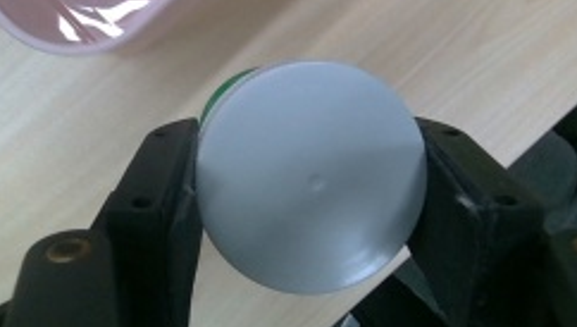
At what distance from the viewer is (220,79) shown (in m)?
0.270

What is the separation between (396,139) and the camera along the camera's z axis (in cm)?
8.8

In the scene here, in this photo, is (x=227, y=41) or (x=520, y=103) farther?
(x=520, y=103)

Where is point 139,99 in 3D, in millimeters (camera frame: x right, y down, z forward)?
(-77, -33, 262)

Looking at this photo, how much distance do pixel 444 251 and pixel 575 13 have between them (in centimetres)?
28.9

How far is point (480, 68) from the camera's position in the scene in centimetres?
30.3

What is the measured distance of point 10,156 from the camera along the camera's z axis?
9.90 inches

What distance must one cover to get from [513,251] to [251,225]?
3.9cm

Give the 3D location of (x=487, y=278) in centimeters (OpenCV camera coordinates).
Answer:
(2.8, 1.6, 7.6)

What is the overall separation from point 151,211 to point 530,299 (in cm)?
5.5

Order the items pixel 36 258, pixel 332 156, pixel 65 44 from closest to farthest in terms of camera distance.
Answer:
pixel 36 258 < pixel 332 156 < pixel 65 44

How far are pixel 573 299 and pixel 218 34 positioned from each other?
22.9 cm

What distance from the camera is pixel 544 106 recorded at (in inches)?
12.48

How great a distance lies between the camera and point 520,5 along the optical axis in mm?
303

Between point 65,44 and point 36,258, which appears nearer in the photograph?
point 36,258

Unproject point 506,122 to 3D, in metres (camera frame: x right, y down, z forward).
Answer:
(0.128, -0.025, 0.313)

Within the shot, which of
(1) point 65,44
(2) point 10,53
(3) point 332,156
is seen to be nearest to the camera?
(3) point 332,156

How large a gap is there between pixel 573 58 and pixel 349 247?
0.949ft

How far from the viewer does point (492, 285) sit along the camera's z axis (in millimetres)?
77

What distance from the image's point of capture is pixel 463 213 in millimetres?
77

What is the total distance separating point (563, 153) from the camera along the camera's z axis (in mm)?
433

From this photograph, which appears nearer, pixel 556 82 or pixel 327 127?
pixel 327 127

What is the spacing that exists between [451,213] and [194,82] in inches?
8.11
